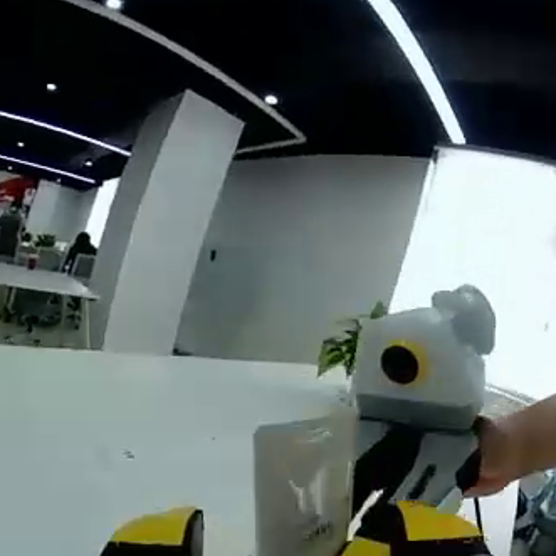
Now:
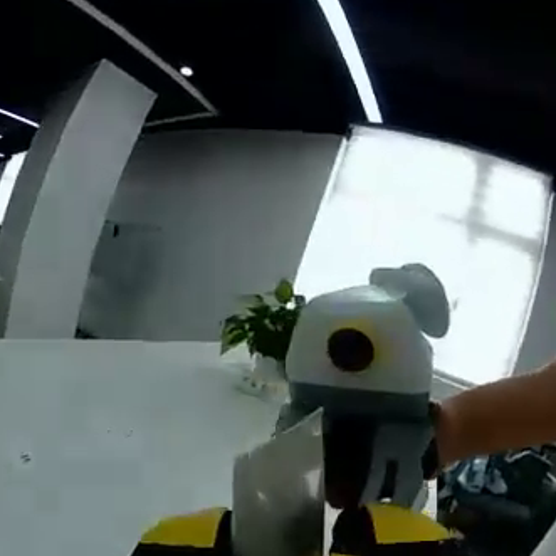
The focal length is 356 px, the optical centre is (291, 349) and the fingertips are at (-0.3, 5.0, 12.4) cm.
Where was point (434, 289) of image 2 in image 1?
[481, 309]
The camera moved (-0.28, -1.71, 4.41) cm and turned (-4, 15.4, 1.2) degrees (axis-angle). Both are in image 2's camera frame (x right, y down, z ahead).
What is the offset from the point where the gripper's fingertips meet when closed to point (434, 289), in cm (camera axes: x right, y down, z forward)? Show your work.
In image 1: (481, 309)
Lens distortion: too large to triangulate
Depth by eye ≈ 18.0 cm
Right of the camera ≈ 7.7 cm
Down from the camera ≈ -3.2 cm
Offset = (right, down, depth) - fingertips = (7.7, -3.2, 18.0) - (-0.3, 5.0, 12.4) = (8.0, -8.2, 5.6) cm
Would closing now pinch that exact spot? no
